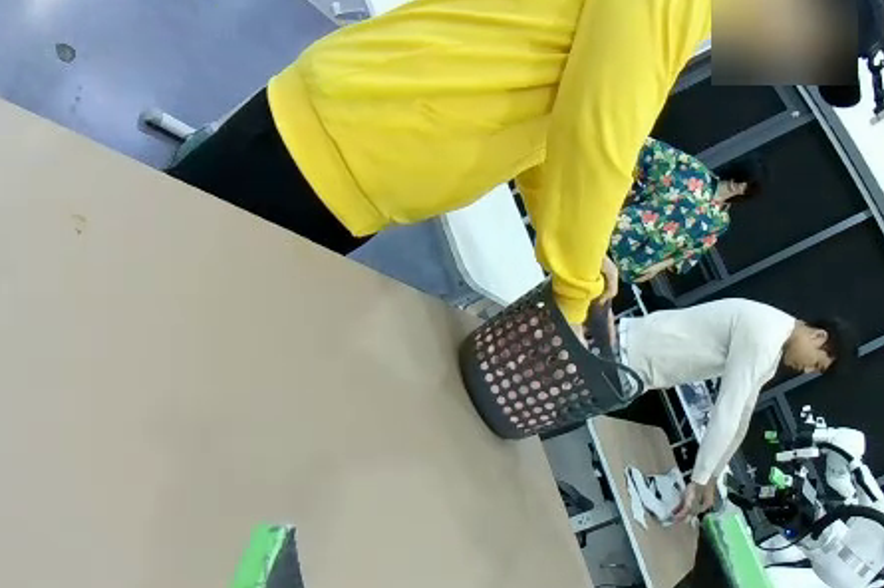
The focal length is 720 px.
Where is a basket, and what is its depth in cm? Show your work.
Pixel: (535, 370)
Edges: (516, 303), (573, 427)
Apparent size = √((573 − 516)² + (427 − 303)²) = 136 px
True size ≈ 21.7 cm
Depth = focal length × true size ÷ apparent size = 720 × 21.7 ÷ 136 = 114.9 cm
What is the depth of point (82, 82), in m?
1.776
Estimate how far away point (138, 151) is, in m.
1.919
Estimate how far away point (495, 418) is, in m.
1.110
